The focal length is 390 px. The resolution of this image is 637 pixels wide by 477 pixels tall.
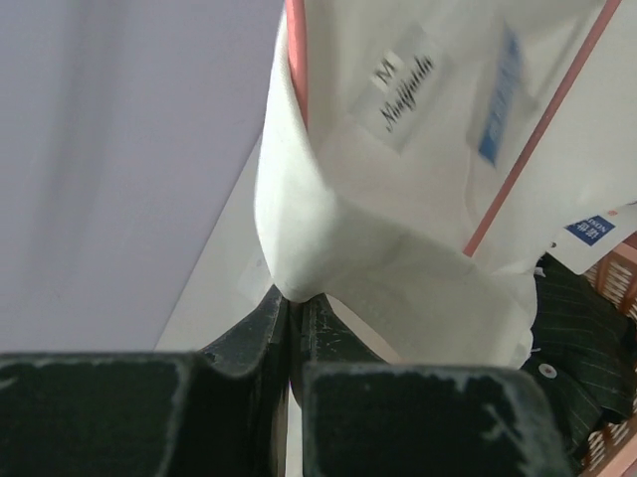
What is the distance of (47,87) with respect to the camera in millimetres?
501

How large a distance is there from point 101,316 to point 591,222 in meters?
0.712

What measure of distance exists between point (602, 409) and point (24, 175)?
2.198 ft

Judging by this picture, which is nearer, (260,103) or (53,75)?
(53,75)

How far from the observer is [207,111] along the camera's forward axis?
2.171ft

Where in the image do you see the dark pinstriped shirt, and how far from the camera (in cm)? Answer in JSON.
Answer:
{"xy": [582, 328], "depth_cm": 26.2}

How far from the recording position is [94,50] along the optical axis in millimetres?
519

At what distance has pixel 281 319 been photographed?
9.8 centimetres

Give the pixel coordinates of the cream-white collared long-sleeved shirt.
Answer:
[398,229]

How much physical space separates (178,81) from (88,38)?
13.2 centimetres

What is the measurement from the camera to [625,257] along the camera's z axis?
0.236 m

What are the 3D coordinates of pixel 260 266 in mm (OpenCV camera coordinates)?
(-95, 43, 653)

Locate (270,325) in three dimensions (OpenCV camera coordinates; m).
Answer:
(-0.011, 0.020, 0.091)

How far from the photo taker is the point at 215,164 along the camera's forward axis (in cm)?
71.1

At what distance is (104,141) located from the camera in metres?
0.571

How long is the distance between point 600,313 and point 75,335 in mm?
728

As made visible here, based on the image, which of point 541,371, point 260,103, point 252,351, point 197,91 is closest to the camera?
point 252,351

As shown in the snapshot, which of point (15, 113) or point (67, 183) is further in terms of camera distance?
point (67, 183)

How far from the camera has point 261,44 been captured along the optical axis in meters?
0.679
